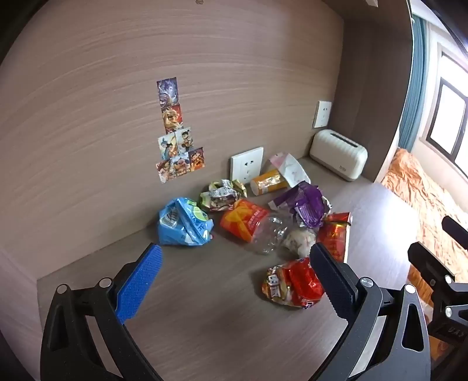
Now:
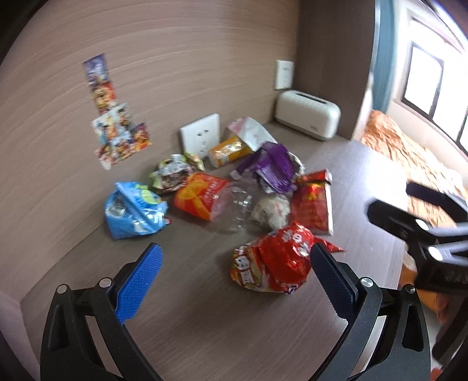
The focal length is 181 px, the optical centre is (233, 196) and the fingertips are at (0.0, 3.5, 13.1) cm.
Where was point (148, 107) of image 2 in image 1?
[208, 134]
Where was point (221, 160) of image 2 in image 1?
[262, 190]
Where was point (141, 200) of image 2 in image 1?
[192, 216]
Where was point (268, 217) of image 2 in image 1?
[297, 247]
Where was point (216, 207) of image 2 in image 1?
[256, 232]
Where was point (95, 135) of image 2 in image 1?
[158, 150]
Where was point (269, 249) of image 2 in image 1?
[296, 272]
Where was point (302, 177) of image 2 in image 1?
[328, 216]
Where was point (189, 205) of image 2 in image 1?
[234, 227]
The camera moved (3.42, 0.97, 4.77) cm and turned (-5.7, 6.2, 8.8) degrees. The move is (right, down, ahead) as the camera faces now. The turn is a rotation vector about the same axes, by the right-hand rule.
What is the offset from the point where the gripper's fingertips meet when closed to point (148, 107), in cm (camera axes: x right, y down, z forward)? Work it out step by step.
In image 1: (208, 134)
Lens distortion: too large to triangulate
Depth ≈ 21.5 cm
Right of the camera ≈ -12.1 cm
Down from the camera ≈ -12.7 cm
Offset = (right, down, depth) - fingertips = (-12.1, -12.7, 21.5) - (0.0, 3.5, 13.1) = (-12.1, -16.2, 8.4) cm
If I closed now, would that point be between the fingertips? no
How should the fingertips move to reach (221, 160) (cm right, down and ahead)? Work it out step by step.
In image 1: (262, 190)
Lens distortion: small
With the camera's turn undone = (262, 190) rotated by (5.7, -6.2, -8.8) degrees = (240, 169)
Shift in x = 240 - 221 = 19 px
Pixels from centre = 240 - 233 = 7 px
Depth = (focal length * move right - pixels from centre * move ahead) / shift = (181 * 3.42 - 7 * 4.77) / 19 = (619.02 - 33.39) / 19 = 585.63 / 19 = 30.8 cm
Right of the camera = (x - centre x) * depth / focal length = (221 - 233) * 30.8 / 181 = -2.0 cm
Down from the camera = (y - centre y) * depth / focal length = (160 - 196) * 30.8 / 181 = -6.1 cm
Offset = (right, down, depth) - fingertips = (-2.0, -6.1, 30.8) - (0.0, 3.5, 13.1) = (-2.0, -9.6, 17.7) cm
If I closed now, would that point be between the fingertips? no
